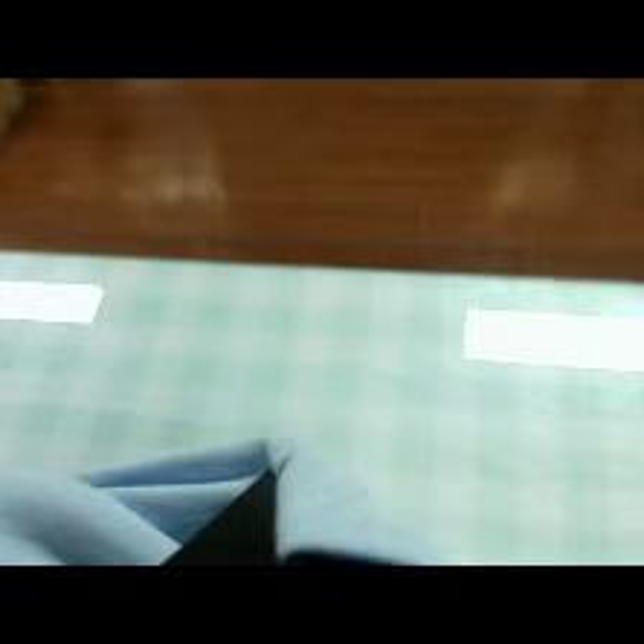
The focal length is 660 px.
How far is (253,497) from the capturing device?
0.17 meters

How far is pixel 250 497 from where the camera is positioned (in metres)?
0.16

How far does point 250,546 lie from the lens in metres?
0.14

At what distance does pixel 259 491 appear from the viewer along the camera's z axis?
175 millimetres
